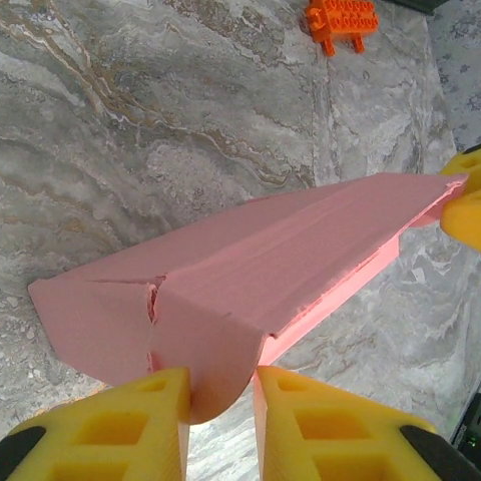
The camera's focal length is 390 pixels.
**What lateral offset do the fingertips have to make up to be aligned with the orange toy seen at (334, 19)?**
100 millimetres right

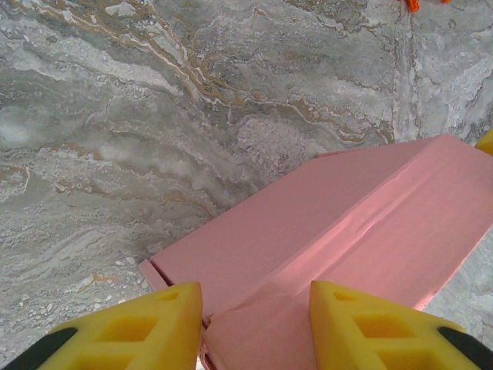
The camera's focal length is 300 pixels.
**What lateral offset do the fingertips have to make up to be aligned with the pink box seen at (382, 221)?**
50 millimetres right

